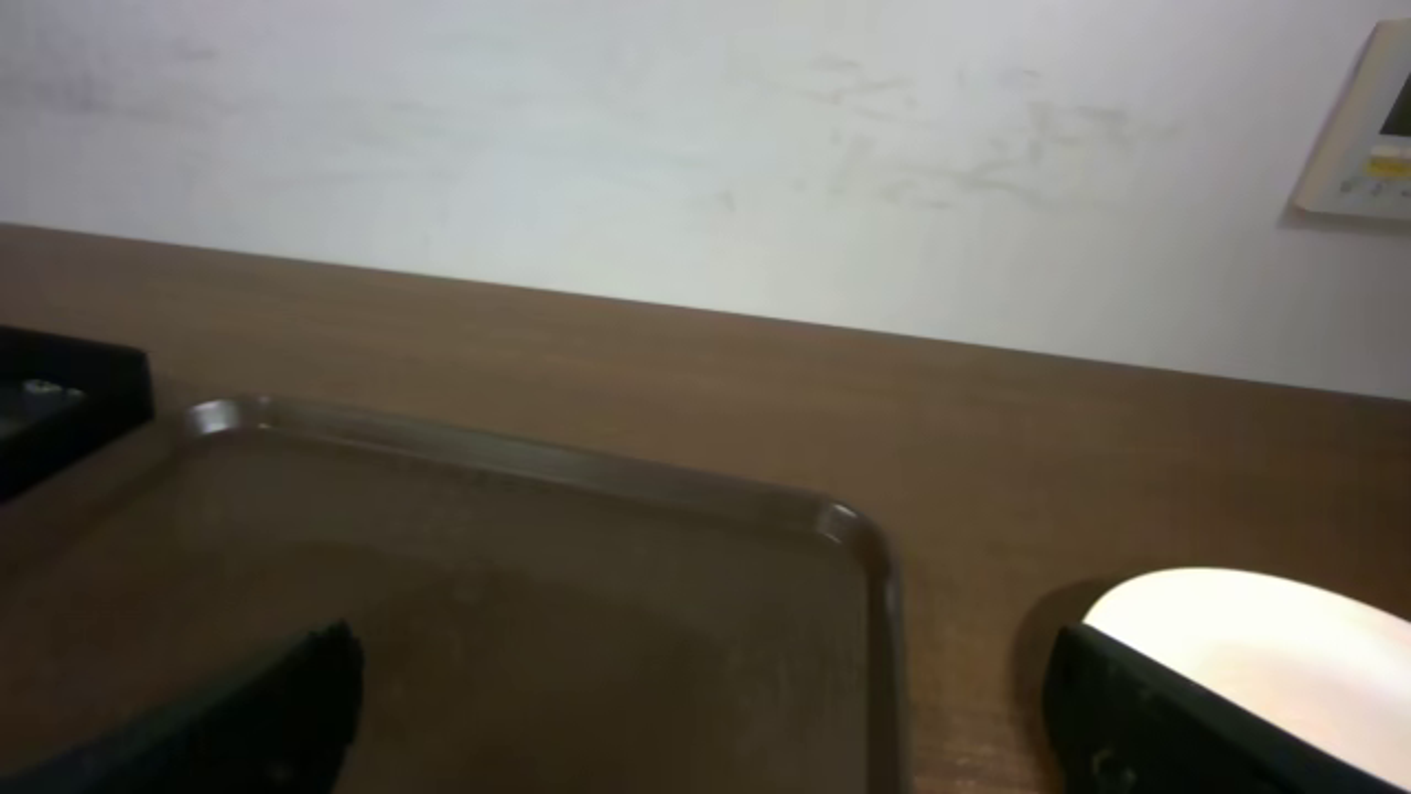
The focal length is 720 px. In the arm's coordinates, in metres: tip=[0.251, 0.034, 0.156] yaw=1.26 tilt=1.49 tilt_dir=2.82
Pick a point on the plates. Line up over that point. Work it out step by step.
Plates: pixel (1288, 640)
Where the gripper would land: below the image
Offset right in the image ≈ 0.273 m
Offset up in the image ≈ 0.158 m
Image right, in the arm's axes = (cos(yaw), sin(yaw)) = (cos(1.26), sin(1.26)) = (0.306, 0.952)
Image up, in the arm's axes = (-sin(yaw), cos(yaw)) = (-0.952, 0.306)
Move = offset right * image right + offset up * image up = 0.273 * (0.306, 0.952) + 0.158 * (-0.952, 0.306) = (-0.067, 0.308) m
New position = tip + move = (0.251, 0.034) + (-0.067, 0.308) = (0.184, 0.342) m
Length of the move = sqrt((-0.067)^2 + 0.308^2) = 0.315 m
Lined up to begin with (within 0.02 m)? 0.315 >= 0.02, so no
